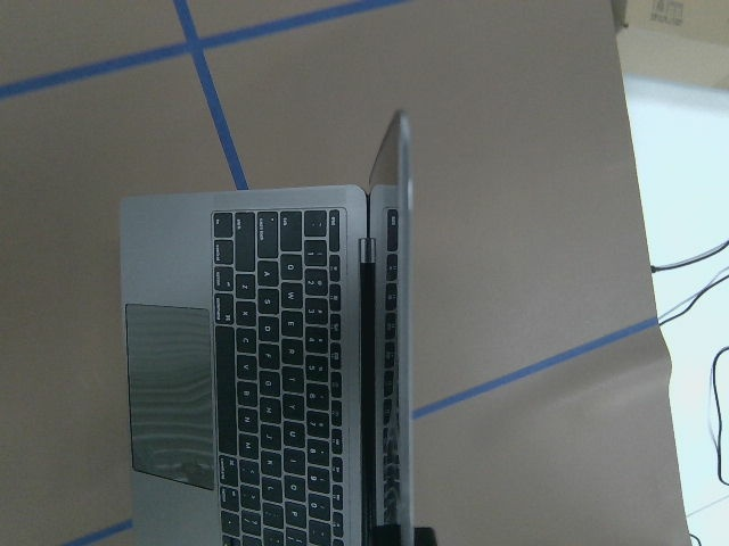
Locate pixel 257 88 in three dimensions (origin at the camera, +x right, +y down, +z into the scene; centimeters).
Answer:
(-9.2, -16.2, 45.8)

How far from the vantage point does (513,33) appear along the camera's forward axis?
501 mm

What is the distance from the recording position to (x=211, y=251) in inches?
11.34

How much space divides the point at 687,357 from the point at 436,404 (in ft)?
1.486

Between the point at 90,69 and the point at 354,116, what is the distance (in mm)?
221

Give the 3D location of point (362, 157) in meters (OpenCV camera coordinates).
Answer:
(-0.002, -0.109, 0.489)

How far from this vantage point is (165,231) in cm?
29.6

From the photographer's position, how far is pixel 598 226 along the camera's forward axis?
56.0 centimetres

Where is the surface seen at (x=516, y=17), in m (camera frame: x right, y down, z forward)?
(0.144, -0.244, 0.499)

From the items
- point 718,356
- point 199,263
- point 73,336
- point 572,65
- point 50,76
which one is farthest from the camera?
point 718,356

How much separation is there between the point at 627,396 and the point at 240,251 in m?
0.519

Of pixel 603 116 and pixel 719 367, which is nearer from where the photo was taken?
pixel 603 116

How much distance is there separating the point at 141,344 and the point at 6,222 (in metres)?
0.223

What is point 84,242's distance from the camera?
449 millimetres

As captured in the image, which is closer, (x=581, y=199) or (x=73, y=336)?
(x=73, y=336)

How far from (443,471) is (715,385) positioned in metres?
0.496

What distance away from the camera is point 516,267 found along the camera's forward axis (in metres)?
0.547

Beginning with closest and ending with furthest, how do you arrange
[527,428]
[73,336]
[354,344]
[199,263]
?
[354,344]
[199,263]
[73,336]
[527,428]

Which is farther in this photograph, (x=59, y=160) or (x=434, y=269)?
(x=434, y=269)

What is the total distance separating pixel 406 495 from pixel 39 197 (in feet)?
1.367

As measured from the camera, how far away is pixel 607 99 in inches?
21.09

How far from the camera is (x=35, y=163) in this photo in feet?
1.410

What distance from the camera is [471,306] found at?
543 mm
